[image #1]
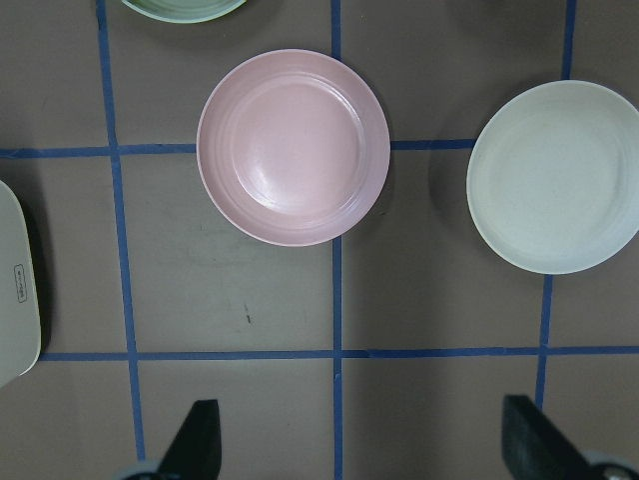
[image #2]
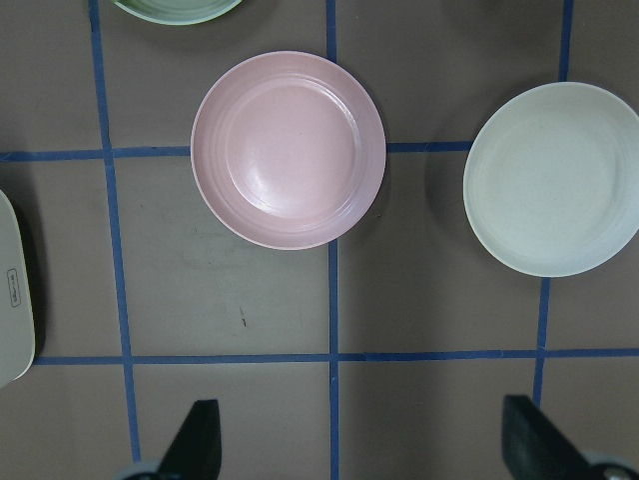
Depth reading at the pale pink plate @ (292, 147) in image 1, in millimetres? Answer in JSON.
{"value_mm": 505}

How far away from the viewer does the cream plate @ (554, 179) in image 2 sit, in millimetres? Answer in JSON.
{"value_mm": 499}

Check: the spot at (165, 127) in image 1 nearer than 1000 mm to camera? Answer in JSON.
{"value": true}

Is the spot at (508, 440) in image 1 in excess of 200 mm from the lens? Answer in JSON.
{"value": false}

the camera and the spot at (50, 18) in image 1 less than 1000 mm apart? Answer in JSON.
{"value": true}

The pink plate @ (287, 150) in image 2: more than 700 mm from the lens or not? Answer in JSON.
{"value": false}

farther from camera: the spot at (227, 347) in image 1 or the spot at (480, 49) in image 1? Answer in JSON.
{"value": "spot at (227, 347) in image 1"}

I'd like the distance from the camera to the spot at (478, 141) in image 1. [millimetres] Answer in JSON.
{"value_mm": 476}

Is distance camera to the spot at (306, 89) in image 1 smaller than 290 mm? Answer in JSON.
{"value": false}

